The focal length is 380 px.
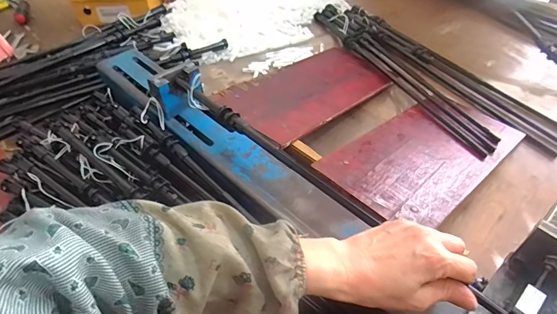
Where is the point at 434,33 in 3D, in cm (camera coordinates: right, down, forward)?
(37.2, -29.4, 89.3)

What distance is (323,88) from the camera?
0.677 metres

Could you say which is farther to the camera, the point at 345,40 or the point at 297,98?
the point at 345,40

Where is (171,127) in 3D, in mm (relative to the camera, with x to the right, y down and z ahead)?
(-158, -43, 554)

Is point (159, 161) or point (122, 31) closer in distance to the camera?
point (159, 161)

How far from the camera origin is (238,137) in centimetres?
54.1

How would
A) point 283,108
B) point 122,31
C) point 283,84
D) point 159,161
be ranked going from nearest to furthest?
point 159,161
point 283,108
point 283,84
point 122,31

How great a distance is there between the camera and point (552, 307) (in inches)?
13.25

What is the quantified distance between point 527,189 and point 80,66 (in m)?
0.819

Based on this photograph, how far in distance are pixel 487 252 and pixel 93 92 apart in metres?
0.709

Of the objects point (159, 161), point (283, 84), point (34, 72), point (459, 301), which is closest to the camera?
point (459, 301)

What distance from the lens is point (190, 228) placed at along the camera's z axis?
25.6cm

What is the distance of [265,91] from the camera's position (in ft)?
2.130

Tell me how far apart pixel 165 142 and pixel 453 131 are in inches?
18.09

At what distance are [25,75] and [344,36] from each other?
0.682 m

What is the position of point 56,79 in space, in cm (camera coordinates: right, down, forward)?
(-43.6, -15.2, 73.8)

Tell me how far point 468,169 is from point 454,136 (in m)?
0.087

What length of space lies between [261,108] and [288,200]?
19.7 centimetres

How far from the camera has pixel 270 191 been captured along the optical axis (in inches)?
18.56

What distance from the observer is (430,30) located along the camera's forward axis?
0.901 metres

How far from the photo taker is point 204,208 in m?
0.292

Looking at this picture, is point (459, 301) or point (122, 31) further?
point (122, 31)

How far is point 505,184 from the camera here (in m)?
0.577
